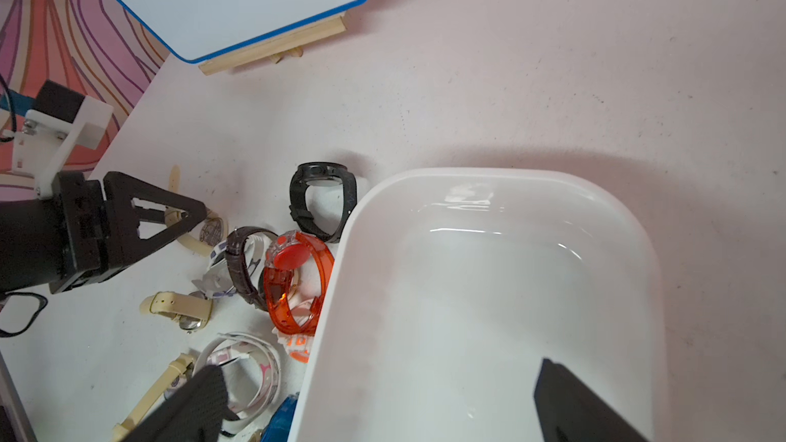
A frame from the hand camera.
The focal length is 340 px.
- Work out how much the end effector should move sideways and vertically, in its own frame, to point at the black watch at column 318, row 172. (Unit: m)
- 0.060 m left / 0.031 m down.
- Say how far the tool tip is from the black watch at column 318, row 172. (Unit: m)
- 0.213 m.
